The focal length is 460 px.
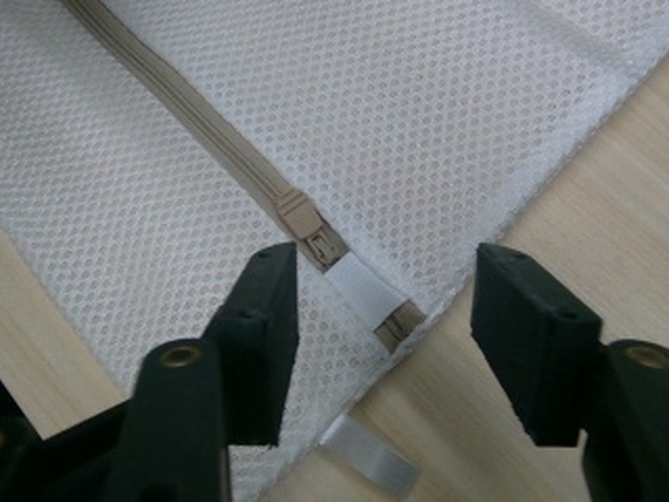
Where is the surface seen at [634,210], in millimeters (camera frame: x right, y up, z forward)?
(99, 13, 145)

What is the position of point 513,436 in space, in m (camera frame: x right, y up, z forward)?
(0.054, -0.056, 0.135)

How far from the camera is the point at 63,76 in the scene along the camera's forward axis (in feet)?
0.594

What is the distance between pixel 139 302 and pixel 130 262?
0.57 inches

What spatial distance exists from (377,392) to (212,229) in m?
0.078

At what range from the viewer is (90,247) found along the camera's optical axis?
0.536 feet

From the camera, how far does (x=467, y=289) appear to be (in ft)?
0.479

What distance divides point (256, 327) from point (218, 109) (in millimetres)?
121

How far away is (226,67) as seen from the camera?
17.2 cm

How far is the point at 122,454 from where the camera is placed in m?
0.051

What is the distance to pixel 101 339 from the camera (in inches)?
6.12

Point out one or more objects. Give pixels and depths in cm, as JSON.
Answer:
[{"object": "slider", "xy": [310, 222], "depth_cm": 15.5}, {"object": "grey strip", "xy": [373, 463], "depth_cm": 13.8}]

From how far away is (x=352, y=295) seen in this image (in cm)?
14.9

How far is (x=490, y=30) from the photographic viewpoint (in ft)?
0.534

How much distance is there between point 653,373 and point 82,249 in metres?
0.169

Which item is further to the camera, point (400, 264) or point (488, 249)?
point (400, 264)

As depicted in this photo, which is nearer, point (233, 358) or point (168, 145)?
point (233, 358)

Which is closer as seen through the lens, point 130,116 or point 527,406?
point 527,406
